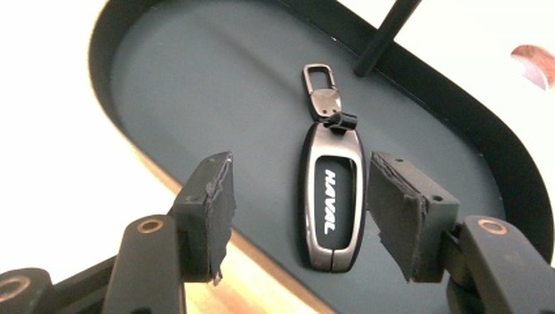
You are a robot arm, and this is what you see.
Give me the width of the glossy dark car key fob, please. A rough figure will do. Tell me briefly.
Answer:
Approximately 4 cm.
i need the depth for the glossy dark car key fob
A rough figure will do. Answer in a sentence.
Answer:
That's 17 cm.
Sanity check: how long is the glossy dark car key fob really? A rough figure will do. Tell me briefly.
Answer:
Roughly 13 cm at its longest.
